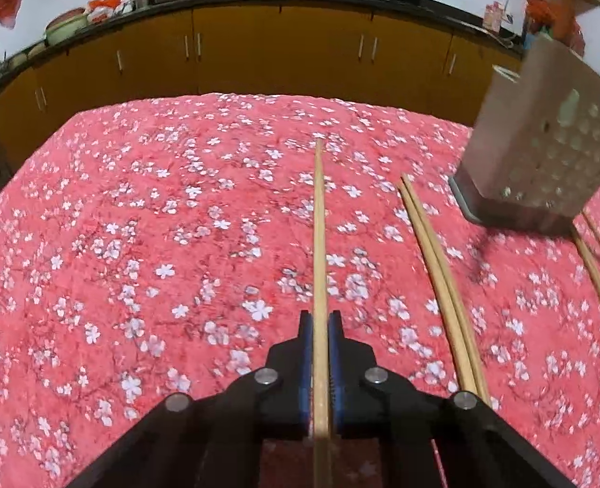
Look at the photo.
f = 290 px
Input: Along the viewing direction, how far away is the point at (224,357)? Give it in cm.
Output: About 11.8 centimetres.
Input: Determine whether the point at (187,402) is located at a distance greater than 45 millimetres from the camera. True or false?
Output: True.
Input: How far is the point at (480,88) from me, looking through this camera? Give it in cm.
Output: About 107.6 centimetres.
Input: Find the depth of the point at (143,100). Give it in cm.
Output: About 29.9 centimetres.
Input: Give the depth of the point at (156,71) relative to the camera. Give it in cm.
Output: About 106.9 centimetres.
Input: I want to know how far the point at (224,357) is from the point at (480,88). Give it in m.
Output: About 1.571 metres.
